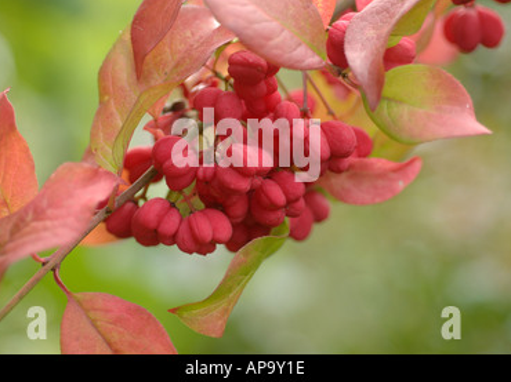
Please check if the green leaf near (424, 106)'s width goes beyond 3.1 cm. Format: JSON
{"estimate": false}
